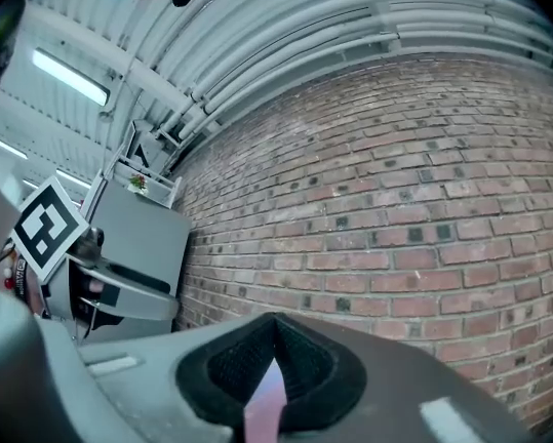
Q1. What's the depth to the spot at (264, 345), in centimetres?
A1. About 8.1 cm

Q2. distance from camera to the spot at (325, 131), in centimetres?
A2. About 63.5 cm

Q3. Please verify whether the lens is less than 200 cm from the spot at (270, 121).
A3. Yes

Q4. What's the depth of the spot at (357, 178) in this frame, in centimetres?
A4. About 47.6 cm

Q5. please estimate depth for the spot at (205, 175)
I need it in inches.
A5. About 45.6 in

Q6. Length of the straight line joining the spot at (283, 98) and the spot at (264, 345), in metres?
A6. About 1.348 m

